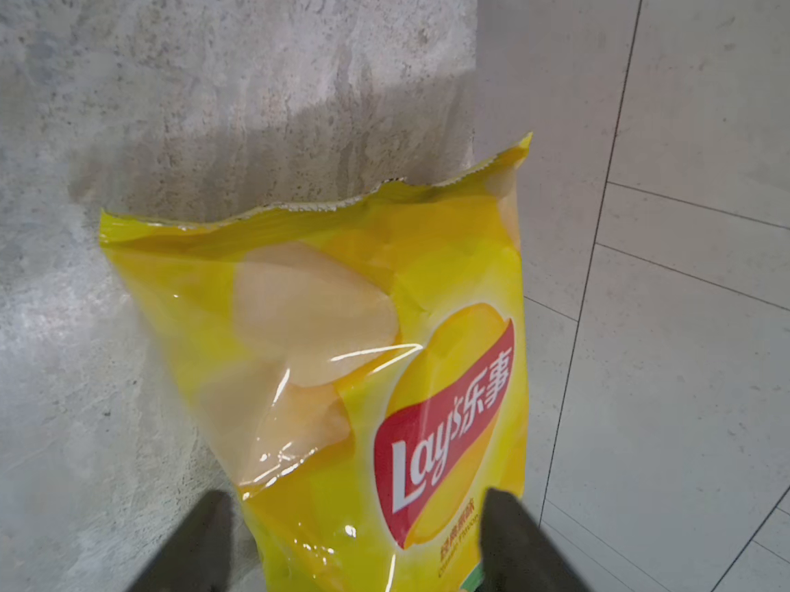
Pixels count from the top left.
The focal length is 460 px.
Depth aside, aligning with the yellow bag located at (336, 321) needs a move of 0.3 inches to the left and 0.6 inches up.
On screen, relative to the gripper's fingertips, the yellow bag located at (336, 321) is higher.
